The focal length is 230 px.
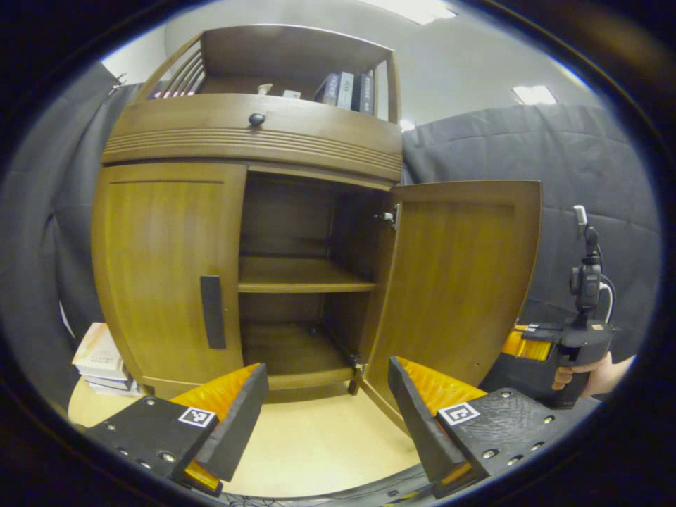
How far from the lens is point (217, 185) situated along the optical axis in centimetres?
33.1

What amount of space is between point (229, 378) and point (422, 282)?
1.188 feet

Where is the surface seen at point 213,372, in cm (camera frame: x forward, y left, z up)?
(39.4, 28.6, -31.7)

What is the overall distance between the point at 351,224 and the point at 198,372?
622 mm

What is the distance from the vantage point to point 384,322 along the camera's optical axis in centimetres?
49.6

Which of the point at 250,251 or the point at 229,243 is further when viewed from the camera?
the point at 250,251

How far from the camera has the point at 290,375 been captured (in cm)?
53.3

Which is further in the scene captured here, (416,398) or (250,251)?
(250,251)

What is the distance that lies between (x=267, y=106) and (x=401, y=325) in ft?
1.87

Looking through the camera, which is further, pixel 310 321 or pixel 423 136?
pixel 423 136

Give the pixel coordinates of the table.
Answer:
[325,451]

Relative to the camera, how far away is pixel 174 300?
1.091 feet

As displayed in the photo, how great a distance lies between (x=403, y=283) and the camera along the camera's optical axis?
44.3 centimetres

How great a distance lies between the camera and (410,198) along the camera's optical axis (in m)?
0.41

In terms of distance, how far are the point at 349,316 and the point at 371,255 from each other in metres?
0.24

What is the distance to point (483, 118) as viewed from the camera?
2.615ft

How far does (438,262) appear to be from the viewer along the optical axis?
359 mm

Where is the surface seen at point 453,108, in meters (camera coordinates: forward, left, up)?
(0.999, -0.755, 1.047)
